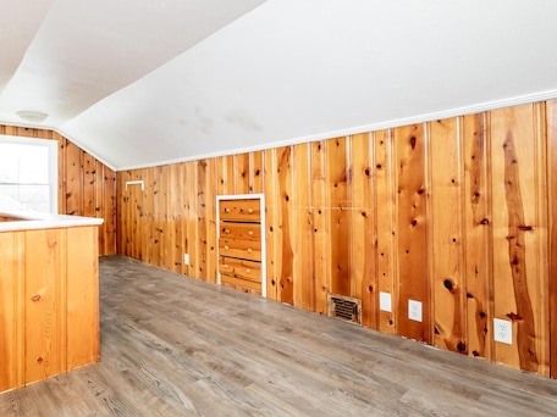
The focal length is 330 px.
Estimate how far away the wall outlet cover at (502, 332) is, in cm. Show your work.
Opposite edges: (502, 319), (503, 343)
Actual size ≈ 14.9 cm
Size in the image = √((503 − 502)² + (343 − 319)²) = 24 px
Distance from the camera = focal length × actual size / size in the image = 330 × 14.9 / 24 = 204.9 cm
